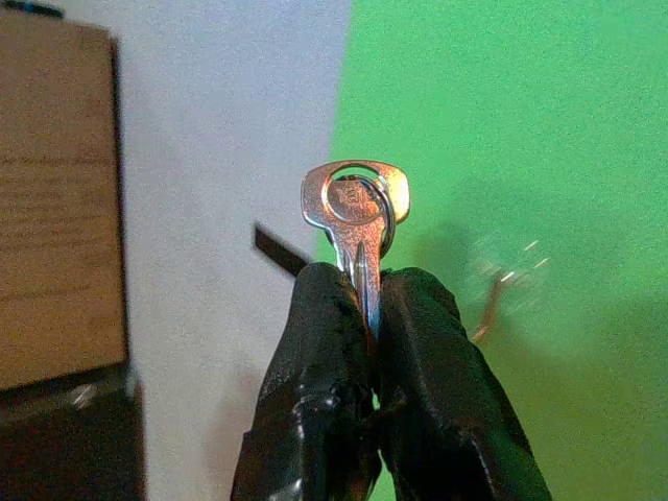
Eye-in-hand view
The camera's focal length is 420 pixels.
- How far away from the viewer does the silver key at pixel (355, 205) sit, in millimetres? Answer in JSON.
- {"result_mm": 98}
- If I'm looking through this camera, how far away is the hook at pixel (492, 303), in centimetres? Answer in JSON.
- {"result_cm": 13.5}
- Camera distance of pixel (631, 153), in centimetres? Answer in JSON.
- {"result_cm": 10.1}
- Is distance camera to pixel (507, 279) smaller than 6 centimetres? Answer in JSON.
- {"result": false}
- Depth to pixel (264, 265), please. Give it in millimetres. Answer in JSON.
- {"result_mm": 252}
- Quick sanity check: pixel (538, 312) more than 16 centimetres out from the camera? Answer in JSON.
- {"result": false}
